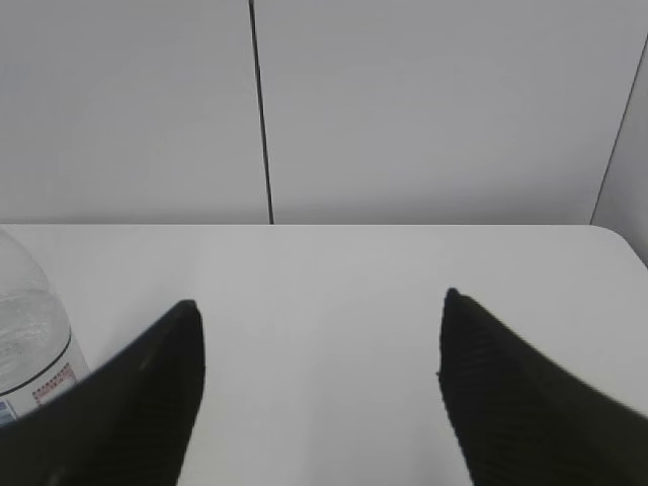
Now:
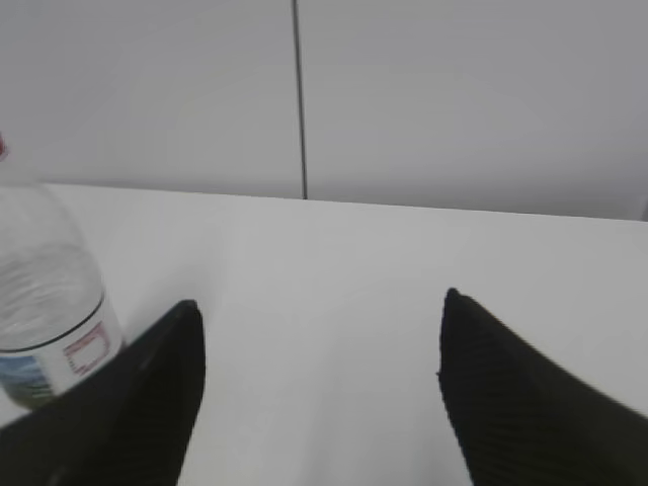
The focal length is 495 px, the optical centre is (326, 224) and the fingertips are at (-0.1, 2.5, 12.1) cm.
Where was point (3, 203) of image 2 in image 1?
out of view
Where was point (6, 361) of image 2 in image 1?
out of view
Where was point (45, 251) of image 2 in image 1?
[12, 297]
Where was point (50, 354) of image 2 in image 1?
[20, 399]
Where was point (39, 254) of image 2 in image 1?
[8, 300]
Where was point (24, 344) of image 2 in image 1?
out of view
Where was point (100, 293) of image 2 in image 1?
[68, 334]
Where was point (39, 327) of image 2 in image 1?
[9, 372]
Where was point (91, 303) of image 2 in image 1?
[59, 345]
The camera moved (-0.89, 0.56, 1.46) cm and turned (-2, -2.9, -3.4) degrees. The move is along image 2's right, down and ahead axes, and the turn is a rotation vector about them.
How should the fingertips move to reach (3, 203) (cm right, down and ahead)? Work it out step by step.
In image 1: out of view, so can't triangulate
Depth by eye ~ 22.2 cm
Right of the camera ~ -14.3 cm
Down from the camera ~ -1.0 cm
From the fingertips = (right, down, depth) - fingertips = (-14.3, -1.0, 22.2) - (-0.1, 2.5, 12.1) = (-14.2, -3.5, 10.1) cm
If I closed now, would that point be between the fingertips? no
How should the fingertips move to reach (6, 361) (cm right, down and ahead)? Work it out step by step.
In image 1: out of view, so can't triangulate
Depth by eye ~ 23.0 cm
Right of the camera ~ -14.7 cm
Down from the camera ~ 6.3 cm
From the fingertips = (right, down, depth) - fingertips = (-14.7, 6.3, 23.0) - (-0.1, 2.5, 12.1) = (-14.6, 3.8, 10.9) cm
If I closed now, would that point be between the fingertips? no
